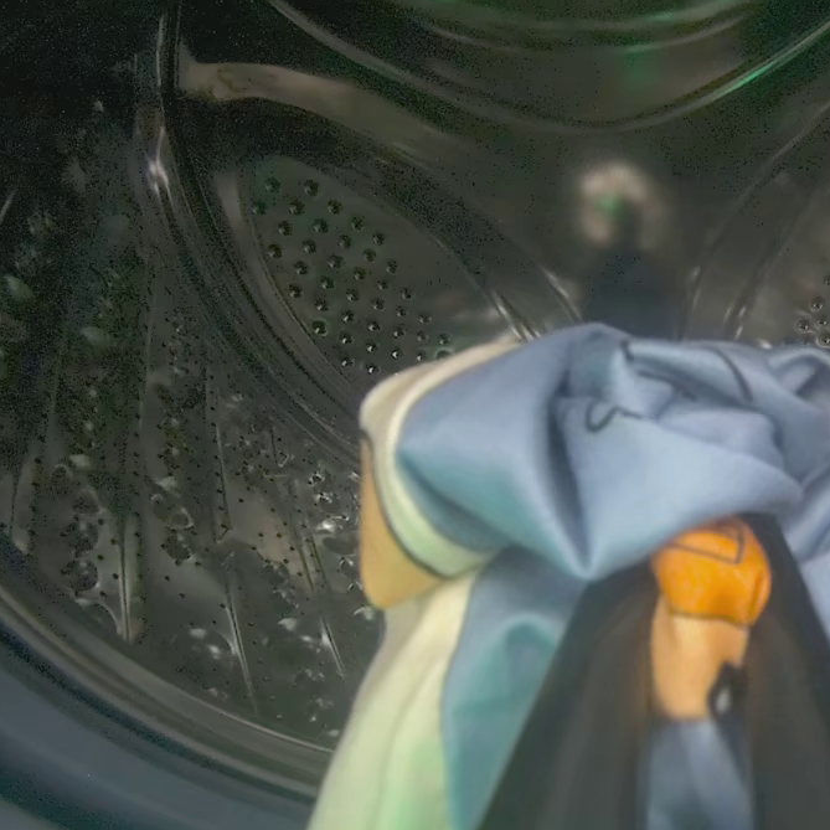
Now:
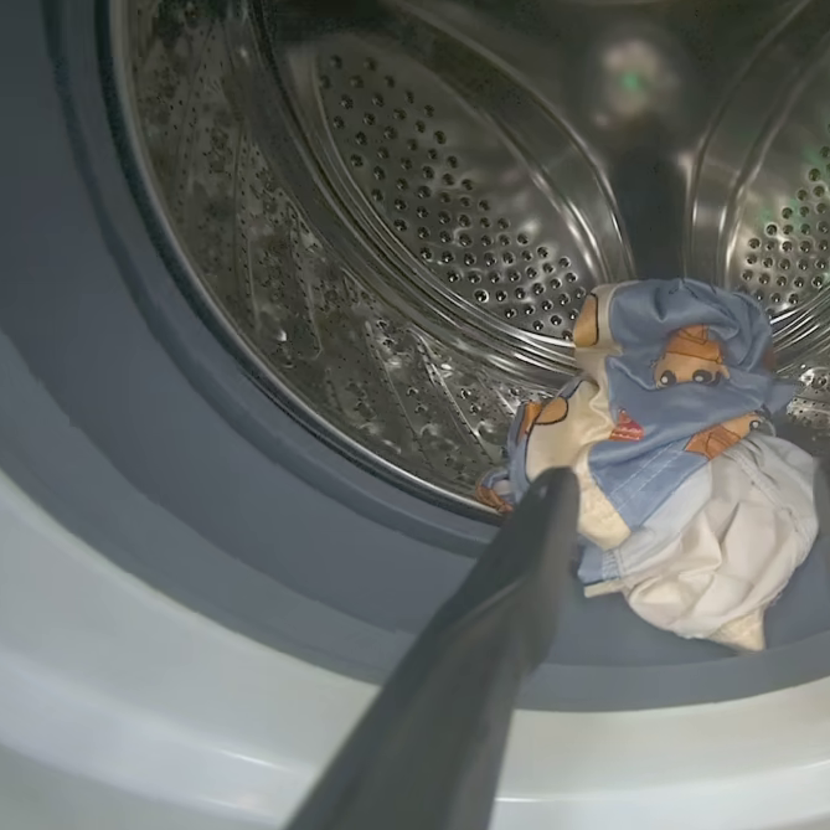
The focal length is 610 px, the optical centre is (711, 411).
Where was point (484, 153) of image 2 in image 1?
[440, 283]
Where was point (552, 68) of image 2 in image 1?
[521, 196]
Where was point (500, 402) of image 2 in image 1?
hidden
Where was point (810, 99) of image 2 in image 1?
[813, 226]
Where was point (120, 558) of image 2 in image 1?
out of view
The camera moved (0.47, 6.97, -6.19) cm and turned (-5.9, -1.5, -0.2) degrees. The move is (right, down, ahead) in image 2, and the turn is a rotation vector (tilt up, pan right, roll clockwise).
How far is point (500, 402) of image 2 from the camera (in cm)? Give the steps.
In image 1: hidden, so can't triangulate
Depth by eye ≈ 49.3 cm
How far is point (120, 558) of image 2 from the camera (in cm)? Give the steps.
In image 1: out of view, so can't triangulate
Depth by eye ≈ 15.7 cm
